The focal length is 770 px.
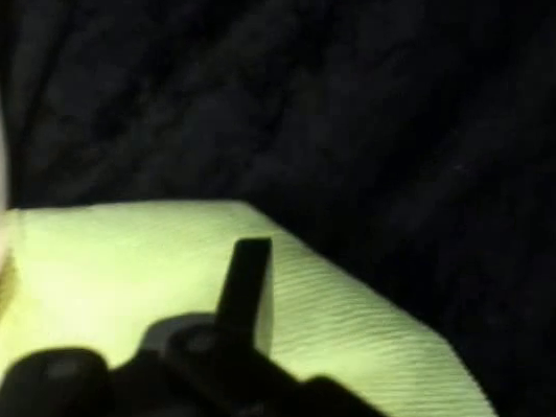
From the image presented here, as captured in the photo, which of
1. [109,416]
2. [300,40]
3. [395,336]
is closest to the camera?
[109,416]

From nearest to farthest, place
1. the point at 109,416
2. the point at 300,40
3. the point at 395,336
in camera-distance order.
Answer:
1. the point at 109,416
2. the point at 395,336
3. the point at 300,40

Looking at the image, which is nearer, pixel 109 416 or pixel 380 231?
pixel 109 416

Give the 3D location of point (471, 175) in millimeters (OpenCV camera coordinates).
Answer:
(62, -11, 240)

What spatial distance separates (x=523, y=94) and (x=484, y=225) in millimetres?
44

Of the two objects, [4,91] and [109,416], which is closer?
[109,416]

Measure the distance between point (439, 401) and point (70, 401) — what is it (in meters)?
0.124

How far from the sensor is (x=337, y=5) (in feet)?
0.751

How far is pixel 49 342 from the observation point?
24.4 centimetres

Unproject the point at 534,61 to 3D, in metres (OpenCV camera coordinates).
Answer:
(0.079, -0.046, 0.229)

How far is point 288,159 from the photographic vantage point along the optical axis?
0.793 ft

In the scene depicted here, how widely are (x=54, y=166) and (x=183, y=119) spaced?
0.142ft

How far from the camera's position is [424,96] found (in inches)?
9.22

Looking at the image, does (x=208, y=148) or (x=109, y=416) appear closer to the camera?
(x=109, y=416)

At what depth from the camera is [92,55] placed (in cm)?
23.7

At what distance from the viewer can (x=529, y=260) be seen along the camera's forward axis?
24.6 centimetres

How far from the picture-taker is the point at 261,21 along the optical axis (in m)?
0.231

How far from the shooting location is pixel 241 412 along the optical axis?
96 millimetres

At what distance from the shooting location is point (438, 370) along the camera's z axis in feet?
0.670

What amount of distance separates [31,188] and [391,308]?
0.120 metres

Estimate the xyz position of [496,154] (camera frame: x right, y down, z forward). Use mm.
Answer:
(69, -17, 238)

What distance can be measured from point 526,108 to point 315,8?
7.3 centimetres
